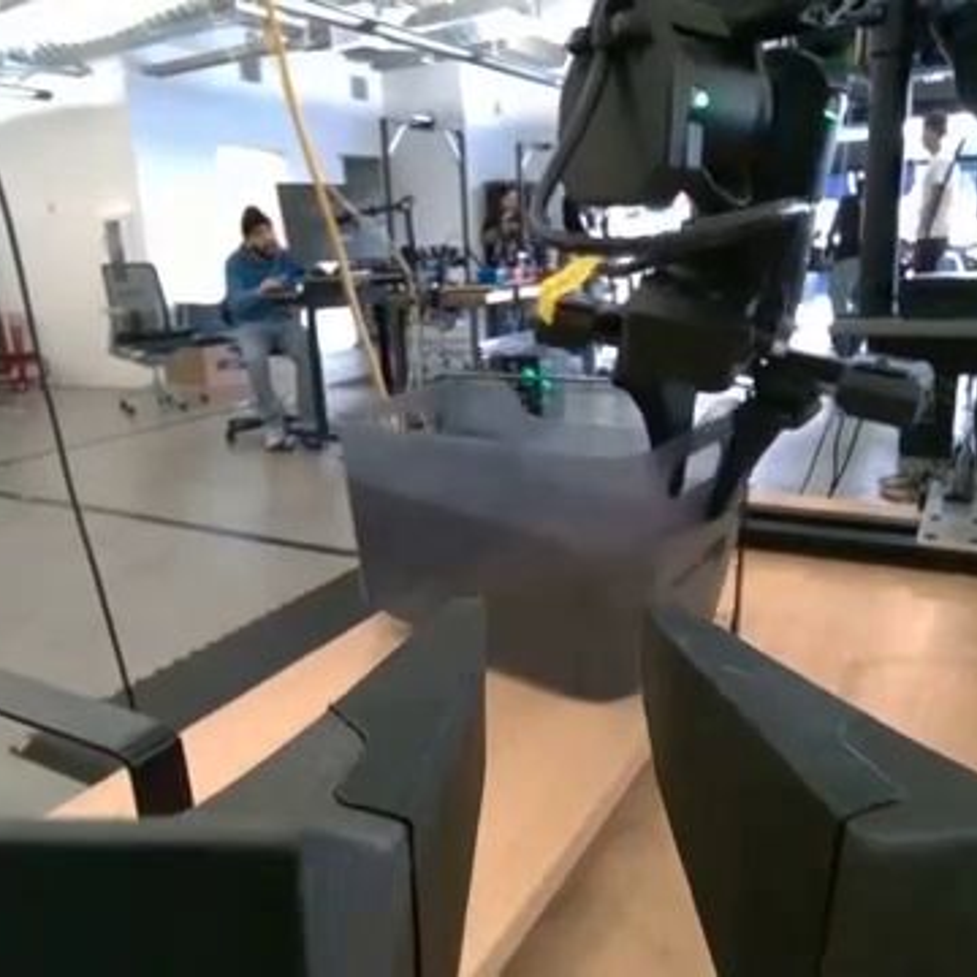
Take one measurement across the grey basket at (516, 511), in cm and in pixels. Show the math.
Actual span ~ 19.7 cm
Opposite edges: (357, 530), (731, 548)
Span in pixels = sqrt((731 - 357)**2 + (548 - 530)**2) = 374 px
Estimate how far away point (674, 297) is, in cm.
37.2
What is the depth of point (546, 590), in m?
0.41
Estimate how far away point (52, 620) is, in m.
2.97
